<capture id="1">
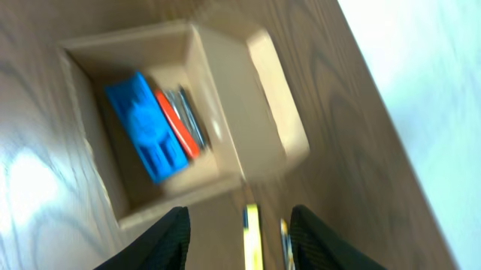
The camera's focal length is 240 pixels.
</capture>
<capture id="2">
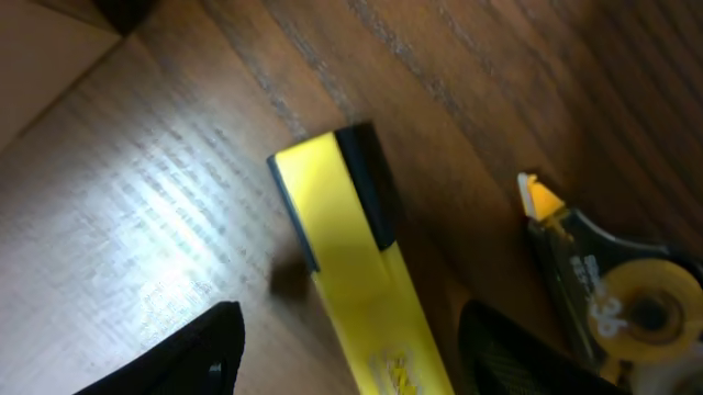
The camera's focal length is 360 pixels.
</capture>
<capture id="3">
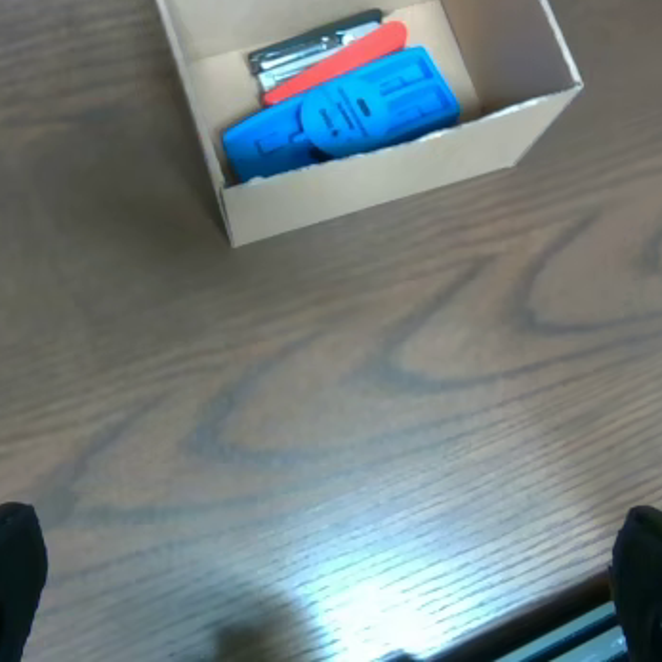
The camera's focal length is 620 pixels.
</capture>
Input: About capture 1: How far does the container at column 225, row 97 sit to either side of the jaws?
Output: Left 1.7cm.
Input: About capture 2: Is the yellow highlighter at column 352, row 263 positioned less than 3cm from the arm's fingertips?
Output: Yep.
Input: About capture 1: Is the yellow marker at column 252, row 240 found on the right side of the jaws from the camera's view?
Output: Yep.
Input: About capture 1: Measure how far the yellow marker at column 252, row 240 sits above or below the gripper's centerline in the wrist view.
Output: Down 21.3cm.
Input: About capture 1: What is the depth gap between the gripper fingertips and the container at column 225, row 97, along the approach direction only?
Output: Around 21.0cm.
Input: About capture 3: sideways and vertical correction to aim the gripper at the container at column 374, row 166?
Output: Right 2.7cm and up 0.2cm.
